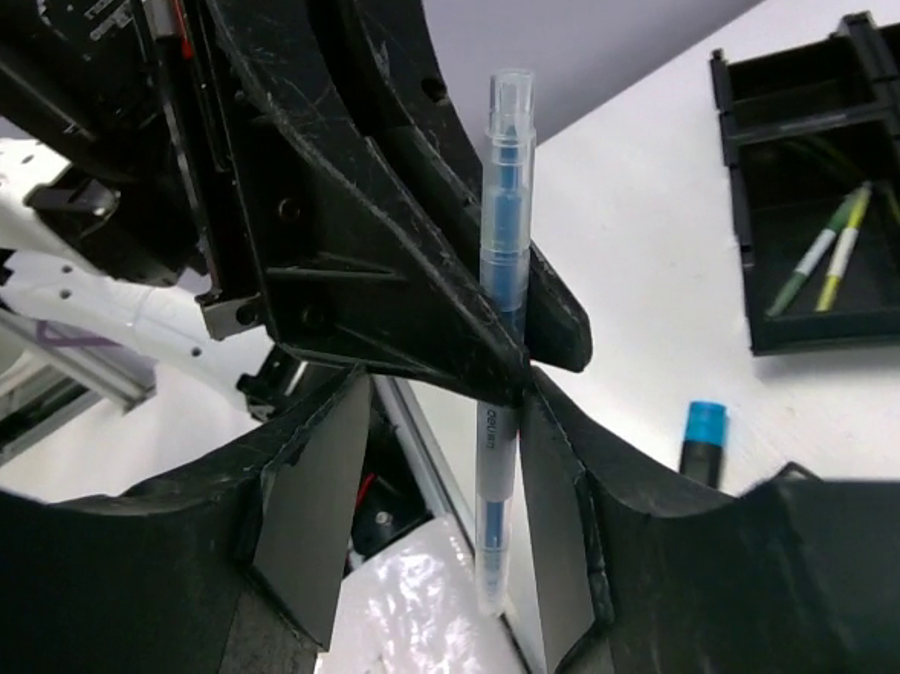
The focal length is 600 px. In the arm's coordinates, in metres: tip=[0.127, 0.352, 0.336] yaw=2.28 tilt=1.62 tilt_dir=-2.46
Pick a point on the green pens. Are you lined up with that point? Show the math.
Green pens: at (818, 254)
Going straight down, the gripper lands at: (440, 379)
Offset right in the picture ≈ 0.181 m
Offset up in the picture ≈ 0.266 m
Picture right, in the arm's axes = (cos(yaw), sin(yaw)) = (cos(2.28), sin(2.28)) = (-0.651, 0.759)
Picture up, in the arm's axes = (-sin(yaw), cos(yaw)) = (-0.759, -0.651)
Move = offset right × picture right + offset up × picture up = 0.181 × (-0.651, 0.759) + 0.266 × (-0.759, -0.651) = (-0.320, -0.036) m
New position = tip + move = (0.127, 0.352) + (-0.320, -0.036) = (-0.193, 0.316) m
Length of the move = √((-0.320)² + (-0.036)²) = 0.322 m
Lined up (within 0.02 m)? 0.322 ≥ 0.02, so no
